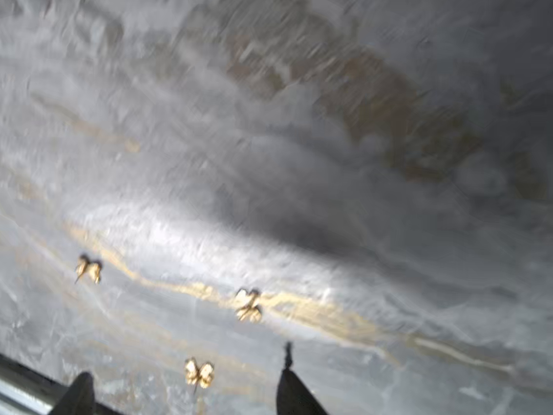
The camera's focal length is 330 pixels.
(1) The surface at (80, 109) and the surface at (224, 24): distance? No need to be exact. Spell it out.
Solution: Eight centimetres.
(2) The surface at (199, 350) and the surface at (246, 102): distance? No need to be exact. Spell it out.
Solution: Twelve centimetres.
(3) The surface at (476, 307) and the surface at (136, 154): distance? No need to be exact. Spell it out.
Solution: Sixteen centimetres.
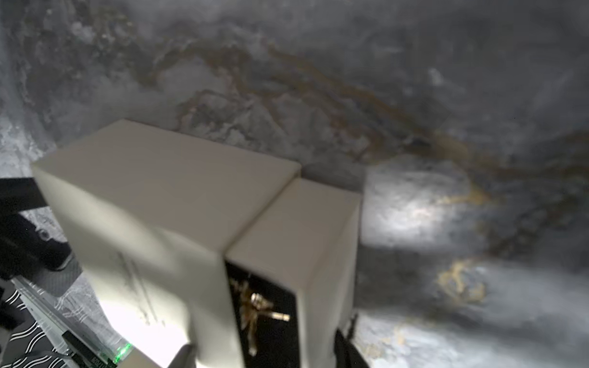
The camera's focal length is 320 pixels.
(4) The surface at (228, 90) and the surface at (406, 88): distance? No need to be exact. Spell it out.
Solution: Five centimetres.
(5) The surface at (216, 320) and the surface at (366, 190): distance? No need to be exact. Spell it out.
Solution: Five centimetres.
(6) The surface at (412, 37) and the surface at (209, 73): distance? No need to be exact. Spell it out.
Solution: Five centimetres.
